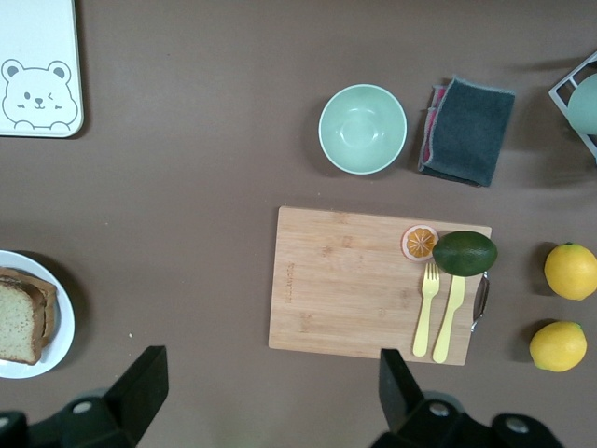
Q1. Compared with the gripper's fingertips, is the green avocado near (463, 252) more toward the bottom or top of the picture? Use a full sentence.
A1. The green avocado near (463, 252) is closer to the top edge than the gripper's fingertips.

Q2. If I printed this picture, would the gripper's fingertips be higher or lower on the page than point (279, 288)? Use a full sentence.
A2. The gripper's fingertips are lower in the picture.

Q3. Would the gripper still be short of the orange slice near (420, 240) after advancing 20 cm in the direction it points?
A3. yes

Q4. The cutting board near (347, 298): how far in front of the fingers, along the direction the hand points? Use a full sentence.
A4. In the pointing direction, the distance still to close between the jaws and the cutting board near (347, 298) is 40.1 cm.

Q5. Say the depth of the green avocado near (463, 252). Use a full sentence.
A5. In camera coordinates, the green avocado near (463, 252) has a depth of 49.8 cm.

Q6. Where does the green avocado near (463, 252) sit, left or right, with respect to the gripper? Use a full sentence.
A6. In this image, the green avocado near (463, 252) sits on the gripper's right.

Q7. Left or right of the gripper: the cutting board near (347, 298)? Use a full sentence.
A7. To grasp the cutting board near (347, 298), the jaws have to slide right.

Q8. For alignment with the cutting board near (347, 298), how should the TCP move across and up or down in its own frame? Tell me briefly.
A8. It's 8.9 cm right and 10.3 cm down.

